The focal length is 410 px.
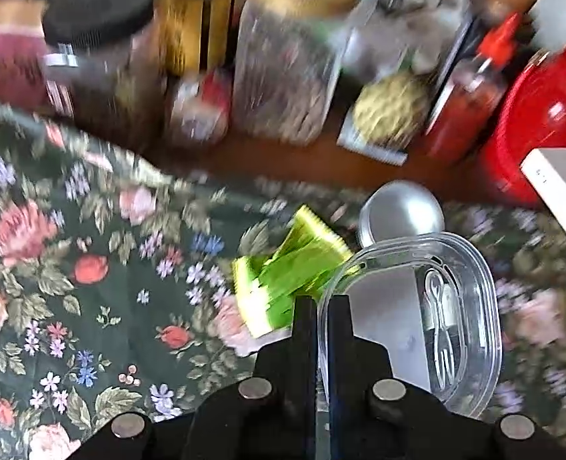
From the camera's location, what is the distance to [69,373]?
24.5 cm

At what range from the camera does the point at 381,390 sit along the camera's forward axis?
7.7 centimetres

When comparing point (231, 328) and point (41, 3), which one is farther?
point (41, 3)

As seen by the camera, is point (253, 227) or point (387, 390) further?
point (253, 227)

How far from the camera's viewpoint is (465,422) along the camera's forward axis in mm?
70

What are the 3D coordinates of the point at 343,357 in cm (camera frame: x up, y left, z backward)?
(-3.0, -1.4, -9.2)

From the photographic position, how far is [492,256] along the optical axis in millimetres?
338

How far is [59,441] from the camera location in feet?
0.717

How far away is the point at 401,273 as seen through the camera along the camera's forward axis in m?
0.140

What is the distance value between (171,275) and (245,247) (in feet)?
0.204

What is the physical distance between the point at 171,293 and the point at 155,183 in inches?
3.29

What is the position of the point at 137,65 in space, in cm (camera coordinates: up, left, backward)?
(13.1, 12.2, -30.0)

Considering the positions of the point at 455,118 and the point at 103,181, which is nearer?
the point at 103,181

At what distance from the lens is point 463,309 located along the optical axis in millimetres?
141

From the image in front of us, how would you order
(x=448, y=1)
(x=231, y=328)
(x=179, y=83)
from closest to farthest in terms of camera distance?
(x=231, y=328) < (x=179, y=83) < (x=448, y=1)

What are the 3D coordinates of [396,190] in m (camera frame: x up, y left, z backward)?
(0.031, -0.090, -0.315)

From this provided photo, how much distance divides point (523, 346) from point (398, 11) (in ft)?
1.435

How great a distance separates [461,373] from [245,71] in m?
0.287

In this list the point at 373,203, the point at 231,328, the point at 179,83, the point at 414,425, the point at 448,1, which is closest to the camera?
the point at 414,425

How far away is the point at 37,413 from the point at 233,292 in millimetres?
174

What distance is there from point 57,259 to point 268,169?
7.86 inches

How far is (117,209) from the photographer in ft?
1.043

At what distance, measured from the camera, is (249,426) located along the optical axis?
0.240 ft
